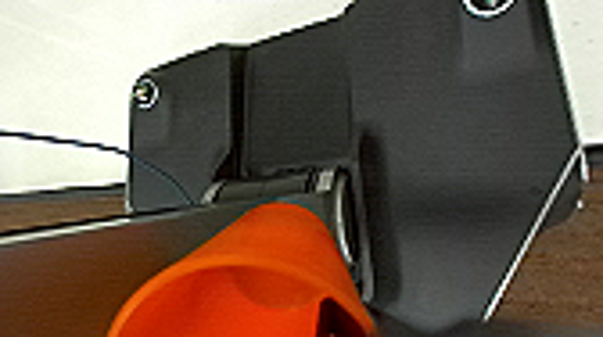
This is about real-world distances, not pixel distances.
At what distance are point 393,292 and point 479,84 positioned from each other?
257mm

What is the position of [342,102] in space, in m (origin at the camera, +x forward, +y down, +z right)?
(0.459, -0.094, 0.059)

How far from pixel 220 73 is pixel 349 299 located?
48.9 cm

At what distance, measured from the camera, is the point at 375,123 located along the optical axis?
1.322 feet

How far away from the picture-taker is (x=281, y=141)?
499 mm

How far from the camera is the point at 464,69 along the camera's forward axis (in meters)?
0.380

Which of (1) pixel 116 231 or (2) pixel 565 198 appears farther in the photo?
(2) pixel 565 198

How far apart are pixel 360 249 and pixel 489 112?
0.690 feet

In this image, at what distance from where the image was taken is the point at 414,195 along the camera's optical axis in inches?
14.66

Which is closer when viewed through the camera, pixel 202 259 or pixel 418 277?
pixel 202 259

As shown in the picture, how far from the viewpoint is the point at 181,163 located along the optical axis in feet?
1.747

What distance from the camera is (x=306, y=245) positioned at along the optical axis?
0.431 ft

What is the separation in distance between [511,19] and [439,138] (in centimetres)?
15.6

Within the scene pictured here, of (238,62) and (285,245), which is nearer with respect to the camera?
(285,245)

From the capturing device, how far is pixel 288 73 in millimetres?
519

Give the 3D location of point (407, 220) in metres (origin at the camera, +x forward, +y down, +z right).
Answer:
(0.370, 0.060, 0.121)

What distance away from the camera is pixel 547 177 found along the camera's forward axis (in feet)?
1.077

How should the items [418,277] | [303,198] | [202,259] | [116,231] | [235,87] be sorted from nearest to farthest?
1. [202,259]
2. [116,231]
3. [303,198]
4. [418,277]
5. [235,87]

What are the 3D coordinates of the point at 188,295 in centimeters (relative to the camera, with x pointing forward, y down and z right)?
(14.9, 5.9, -5.2)

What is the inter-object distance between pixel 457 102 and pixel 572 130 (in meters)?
0.112

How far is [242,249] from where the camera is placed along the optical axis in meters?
0.115

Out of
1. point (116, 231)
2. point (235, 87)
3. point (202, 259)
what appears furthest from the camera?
point (235, 87)

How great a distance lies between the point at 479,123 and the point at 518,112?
0.039 metres
